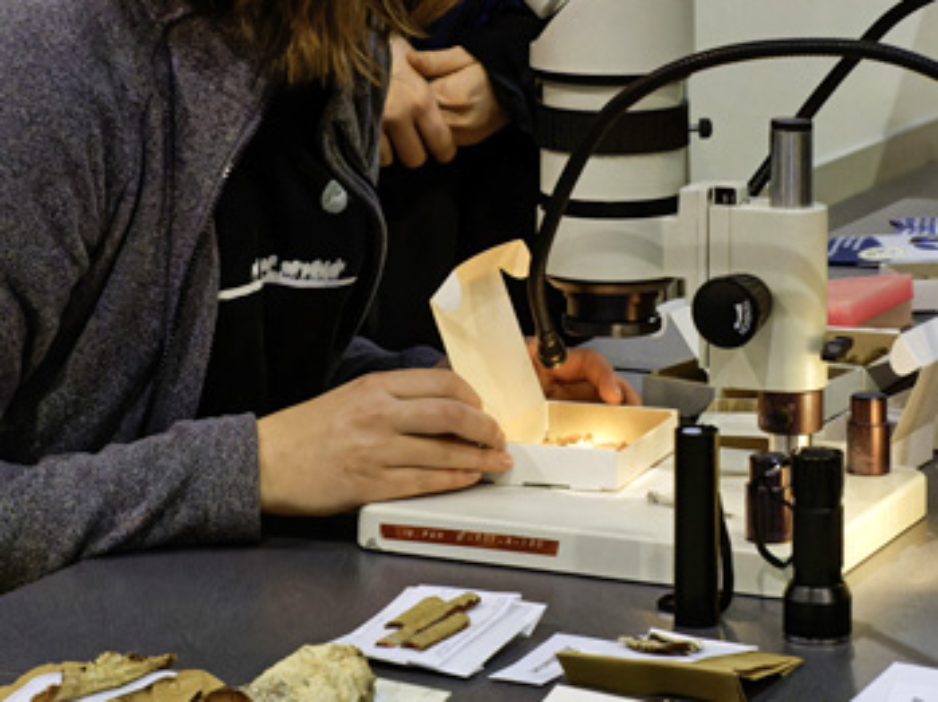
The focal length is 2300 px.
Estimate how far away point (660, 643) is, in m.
1.31
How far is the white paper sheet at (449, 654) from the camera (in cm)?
135.9
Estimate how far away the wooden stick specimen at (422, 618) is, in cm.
136.2
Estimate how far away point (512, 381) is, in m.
1.64
